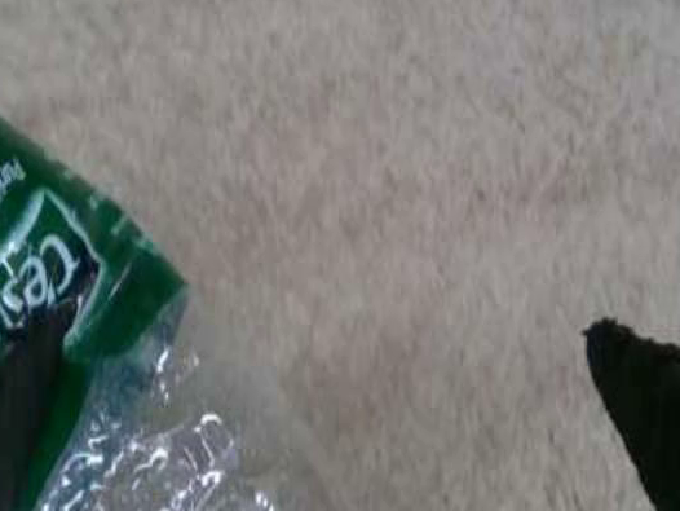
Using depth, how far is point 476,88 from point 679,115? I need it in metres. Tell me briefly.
Roughly 0.087 m.

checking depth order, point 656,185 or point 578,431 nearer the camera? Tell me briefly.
Point 578,431 is nearer.

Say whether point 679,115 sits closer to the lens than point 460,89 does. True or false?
false

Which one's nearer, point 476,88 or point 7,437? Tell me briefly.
It looks like point 7,437 is nearer.

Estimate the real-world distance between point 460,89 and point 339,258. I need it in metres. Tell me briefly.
They're about 0.066 m apart.

